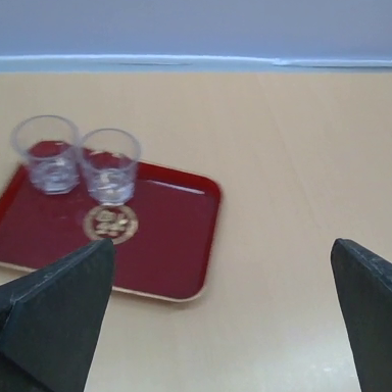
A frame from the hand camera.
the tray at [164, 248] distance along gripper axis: 0.155 m
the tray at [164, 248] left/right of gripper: left
